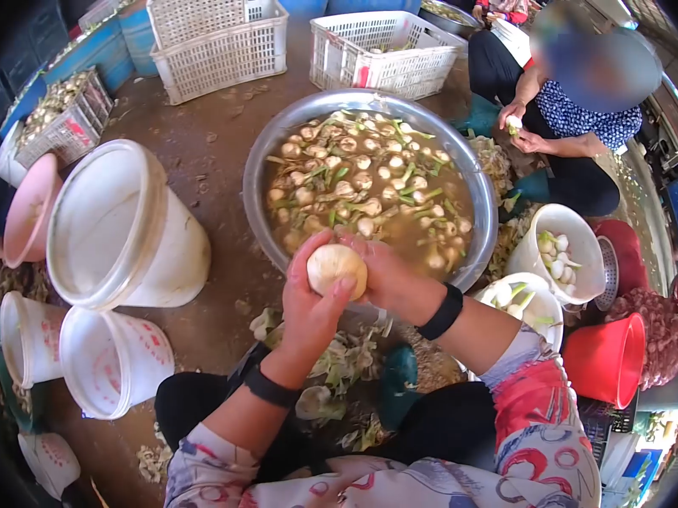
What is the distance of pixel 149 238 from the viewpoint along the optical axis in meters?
0.319

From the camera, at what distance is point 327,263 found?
0.246 metres

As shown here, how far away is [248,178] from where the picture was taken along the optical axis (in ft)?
1.868

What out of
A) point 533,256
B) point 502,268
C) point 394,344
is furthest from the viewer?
point 502,268

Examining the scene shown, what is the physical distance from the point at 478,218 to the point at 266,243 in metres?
0.575

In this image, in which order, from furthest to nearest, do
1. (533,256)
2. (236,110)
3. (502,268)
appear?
1. (236,110)
2. (502,268)
3. (533,256)

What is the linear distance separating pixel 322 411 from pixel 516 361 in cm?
51.2

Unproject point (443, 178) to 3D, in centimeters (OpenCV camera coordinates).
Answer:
(30.6, -22.4, 70.2)

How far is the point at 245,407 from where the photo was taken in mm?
214

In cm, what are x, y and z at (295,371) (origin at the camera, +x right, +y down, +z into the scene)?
(-4.4, 11.9, 24.3)

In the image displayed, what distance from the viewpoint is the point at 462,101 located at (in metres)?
0.933

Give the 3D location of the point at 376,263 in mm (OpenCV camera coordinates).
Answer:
(40, 10, 277)

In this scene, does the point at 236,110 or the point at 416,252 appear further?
the point at 236,110

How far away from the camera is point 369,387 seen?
633 mm

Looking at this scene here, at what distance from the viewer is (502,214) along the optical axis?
2.496 feet

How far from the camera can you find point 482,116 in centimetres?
77.9

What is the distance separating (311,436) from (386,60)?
3.534 ft

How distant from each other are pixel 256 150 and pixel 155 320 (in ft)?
1.820

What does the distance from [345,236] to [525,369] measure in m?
0.261

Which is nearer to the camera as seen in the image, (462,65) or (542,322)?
(542,322)

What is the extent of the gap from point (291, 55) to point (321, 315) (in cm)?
120.2

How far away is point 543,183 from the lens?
663 mm

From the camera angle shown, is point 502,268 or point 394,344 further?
point 502,268
